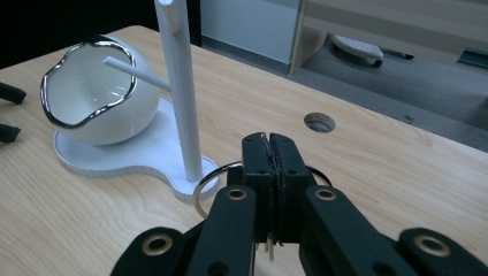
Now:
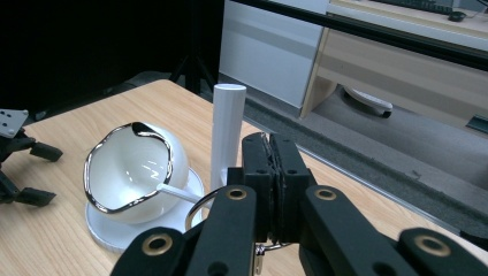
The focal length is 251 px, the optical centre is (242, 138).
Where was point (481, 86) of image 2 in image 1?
[473, 16]
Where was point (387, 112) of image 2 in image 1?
[378, 61]
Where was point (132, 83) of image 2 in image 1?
hidden
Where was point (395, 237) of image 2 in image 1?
[382, 143]
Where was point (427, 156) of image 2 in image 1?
[419, 101]
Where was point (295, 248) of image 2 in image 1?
hidden
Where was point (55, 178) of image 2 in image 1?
[20, 118]
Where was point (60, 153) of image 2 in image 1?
[23, 93]
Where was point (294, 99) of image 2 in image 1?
[281, 55]
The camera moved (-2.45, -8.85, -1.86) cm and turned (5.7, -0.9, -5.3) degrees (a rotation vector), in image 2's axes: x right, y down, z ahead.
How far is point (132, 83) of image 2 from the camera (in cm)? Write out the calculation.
In image 1: hidden, so can't triangulate
Estimated depth ~ 164.2 cm
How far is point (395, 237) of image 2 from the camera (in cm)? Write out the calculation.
In image 1: (382, 143)
Lens distortion: small
With the camera's turn undone = (382, 143) rotated by (-5.7, 0.9, 5.3) degrees = (386, 182)
Parallax in y = 182 - 237 = -55 px
Pixels from centre = 182 - 138 = 44 px
Depth = (focal length * move down - pixels from centre * move ahead) / parallax = (251 * (-8.85) - 44 * (-1.86)) / (-55) = (-2221.35 - (-81.84)) / (-55) = -2139.51 / (-55) = 38.9 cm
